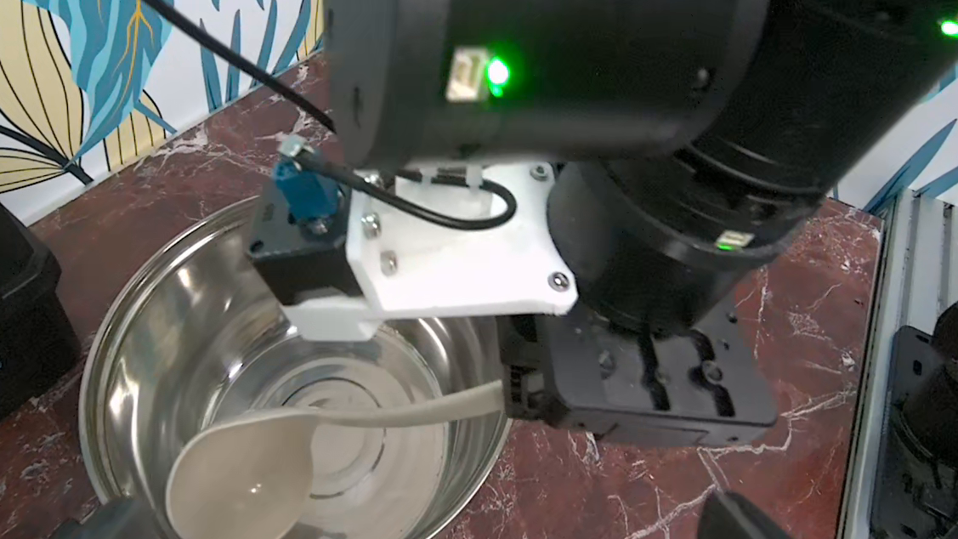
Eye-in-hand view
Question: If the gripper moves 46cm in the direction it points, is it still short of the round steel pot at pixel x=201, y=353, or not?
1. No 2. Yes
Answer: 1. No

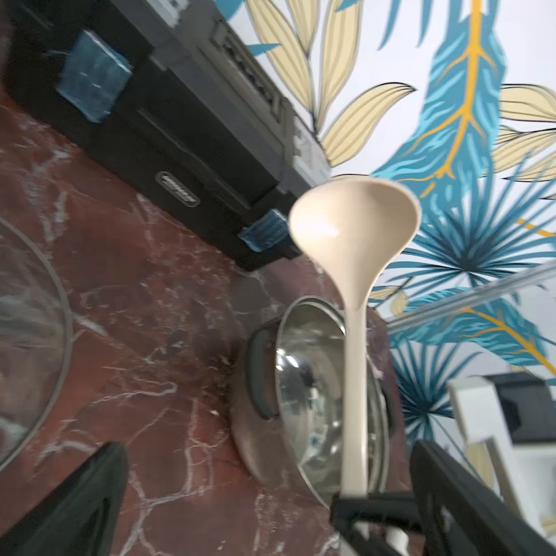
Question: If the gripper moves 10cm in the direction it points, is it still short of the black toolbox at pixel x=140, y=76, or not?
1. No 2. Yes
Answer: 2. Yes

